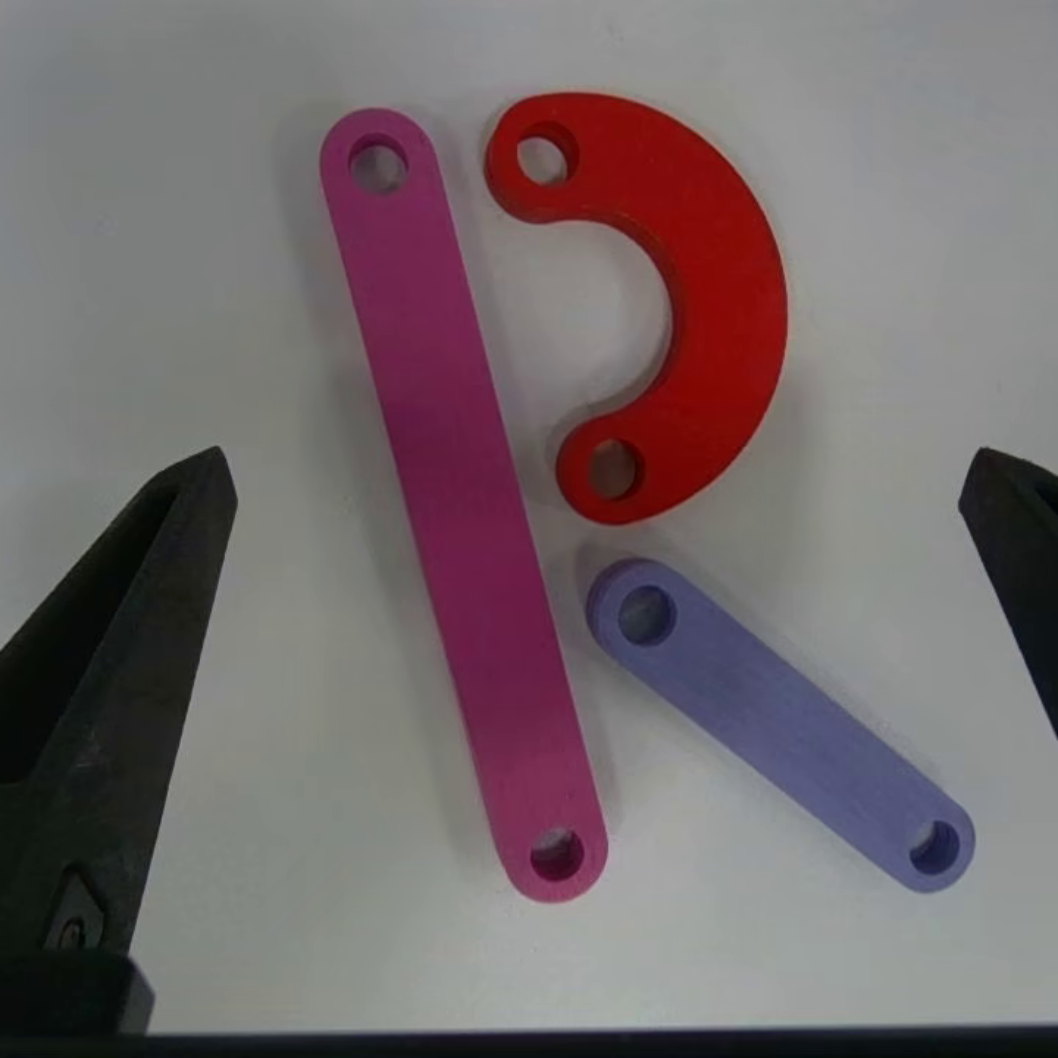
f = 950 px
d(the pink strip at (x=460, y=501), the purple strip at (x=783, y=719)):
2.7 inches
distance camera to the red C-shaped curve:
6.0 inches
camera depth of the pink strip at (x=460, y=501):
5.8 inches
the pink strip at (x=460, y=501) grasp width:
0.7 inches
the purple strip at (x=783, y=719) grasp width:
0.7 inches
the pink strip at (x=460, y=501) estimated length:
5.0 inches
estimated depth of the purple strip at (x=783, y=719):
6.4 inches
